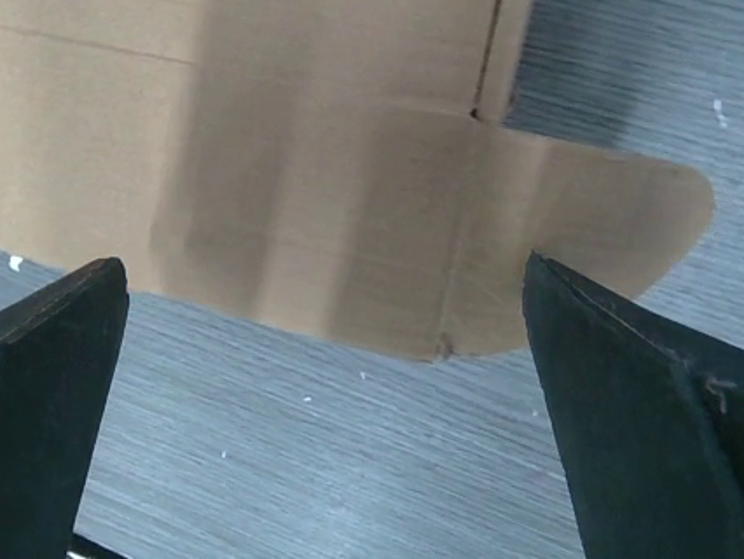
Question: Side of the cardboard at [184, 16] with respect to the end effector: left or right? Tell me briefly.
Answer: I'd say left.

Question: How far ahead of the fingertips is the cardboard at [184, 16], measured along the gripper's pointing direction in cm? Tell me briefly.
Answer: 3.8 cm from the fingertips.

